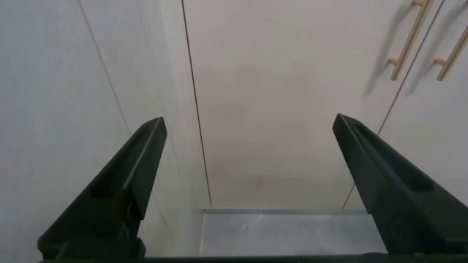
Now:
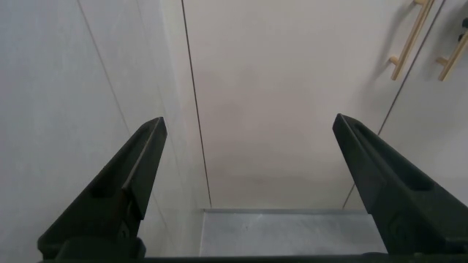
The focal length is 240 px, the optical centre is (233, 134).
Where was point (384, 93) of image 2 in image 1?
[383, 93]
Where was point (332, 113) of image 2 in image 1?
[332, 114]
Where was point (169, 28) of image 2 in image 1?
[169, 29]
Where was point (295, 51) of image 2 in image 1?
[295, 51]
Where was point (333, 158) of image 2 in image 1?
[333, 159]
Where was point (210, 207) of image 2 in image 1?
[211, 207]
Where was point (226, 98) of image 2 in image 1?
[226, 99]
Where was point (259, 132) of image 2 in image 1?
[259, 132]
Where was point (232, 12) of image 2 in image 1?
[232, 12]
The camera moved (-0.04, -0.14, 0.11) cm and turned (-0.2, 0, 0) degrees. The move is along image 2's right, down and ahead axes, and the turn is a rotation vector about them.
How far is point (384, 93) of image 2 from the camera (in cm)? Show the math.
Same point in image 1: (383, 93)
Lens distortion: small
With the camera's turn undone = (383, 93) rotated by (0.2, 0, 0) degrees = (383, 92)
Parallax in x = 383 - 384 = -1 px, too small to triangulate
Depth ~ 53.6 cm
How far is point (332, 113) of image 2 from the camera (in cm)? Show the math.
Same point in image 1: (332, 114)
Lens distortion: small
With the camera's turn undone = (332, 114) rotated by (0.2, 0, 0) degrees = (332, 113)
Parallax in x = 332 - 332 = 0 px, too small to triangulate
Depth ~ 57.0 cm
